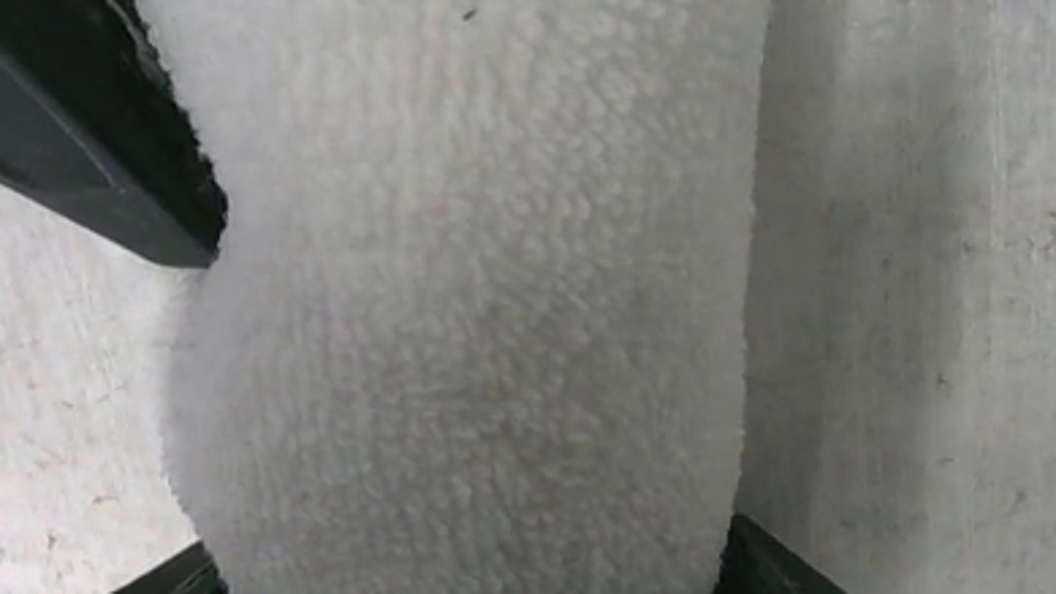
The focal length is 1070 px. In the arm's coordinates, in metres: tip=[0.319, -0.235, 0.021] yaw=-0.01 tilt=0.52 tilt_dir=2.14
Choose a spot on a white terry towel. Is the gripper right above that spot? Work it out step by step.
White terry towel: pixel (457, 33)
Going straight down, the gripper lands at: (504, 536)
Error right in the image ≈ 0.009 m (measured parallel to the ground, though from here the point appears left of the landing spot)
Error up in the image ≈ 0.070 m
Image right, in the arm's axes = (cos(yaw), sin(yaw)) = (cos(-0.01), sin(-0.01)) = (1.000, -0.010)
Image up, in the arm's axes = (-sin(yaw), cos(yaw)) = (0.010, 1.000)
Move = error right · image right + error up · image up = 0.009 · (1.000, -0.010) + 0.070 · (0.010, 1.000) = (0.010, 0.070) m
Target = tip + move = (0.319, -0.235) + (0.010, 0.070) = (0.329, -0.165) m
Distance to move = √(0.010² + 0.070²) = 0.071 m
Lined up (within 0.02 m)? 0.071 ≥ 0.02, so no
